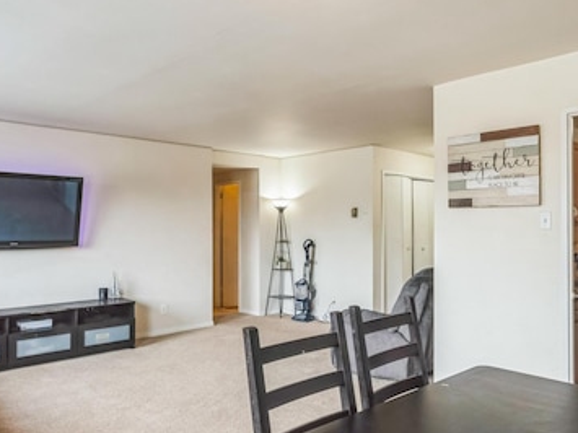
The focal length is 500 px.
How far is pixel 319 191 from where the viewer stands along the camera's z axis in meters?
7.04

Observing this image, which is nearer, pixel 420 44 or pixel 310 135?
pixel 420 44

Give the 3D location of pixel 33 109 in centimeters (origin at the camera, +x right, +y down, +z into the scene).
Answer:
(-228, -95, 467)

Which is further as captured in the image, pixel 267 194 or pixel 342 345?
pixel 267 194

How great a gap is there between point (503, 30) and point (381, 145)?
3739 millimetres

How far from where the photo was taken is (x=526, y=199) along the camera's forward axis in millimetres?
3216

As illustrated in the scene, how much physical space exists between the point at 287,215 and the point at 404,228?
5.81ft

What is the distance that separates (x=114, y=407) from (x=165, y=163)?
3.32 m

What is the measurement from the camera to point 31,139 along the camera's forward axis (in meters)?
5.31

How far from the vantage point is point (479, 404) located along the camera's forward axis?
1.58 metres

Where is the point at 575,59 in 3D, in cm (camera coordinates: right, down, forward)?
(178, -97, 304)

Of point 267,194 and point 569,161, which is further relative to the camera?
point 267,194

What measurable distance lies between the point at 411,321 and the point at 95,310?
4.14 m

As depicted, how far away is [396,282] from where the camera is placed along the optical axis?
666 centimetres

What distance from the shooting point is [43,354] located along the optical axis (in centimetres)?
487

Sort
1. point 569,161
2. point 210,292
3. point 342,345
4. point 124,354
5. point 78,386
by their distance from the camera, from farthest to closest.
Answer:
point 210,292 → point 124,354 → point 78,386 → point 569,161 → point 342,345

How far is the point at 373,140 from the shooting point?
612cm

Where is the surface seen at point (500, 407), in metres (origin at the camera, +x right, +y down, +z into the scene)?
(0.68, 0.61, 1.54)

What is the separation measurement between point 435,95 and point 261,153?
384cm

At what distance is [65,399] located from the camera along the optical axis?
3.82m

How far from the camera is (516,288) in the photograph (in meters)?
3.26

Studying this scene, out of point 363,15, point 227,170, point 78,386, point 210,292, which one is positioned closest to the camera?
point 363,15

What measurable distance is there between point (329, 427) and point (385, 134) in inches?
182
